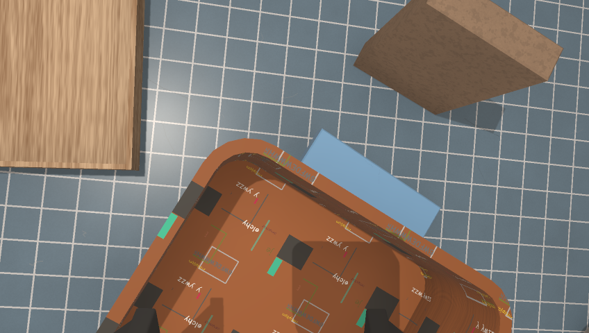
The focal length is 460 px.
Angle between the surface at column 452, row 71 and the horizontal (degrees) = 90
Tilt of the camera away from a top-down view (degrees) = 10
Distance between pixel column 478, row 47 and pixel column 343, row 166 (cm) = 10.0
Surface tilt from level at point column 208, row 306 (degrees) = 0
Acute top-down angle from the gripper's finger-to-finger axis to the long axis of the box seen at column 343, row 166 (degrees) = 32
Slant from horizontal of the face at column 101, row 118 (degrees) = 0
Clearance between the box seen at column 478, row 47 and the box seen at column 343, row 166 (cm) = 4.6
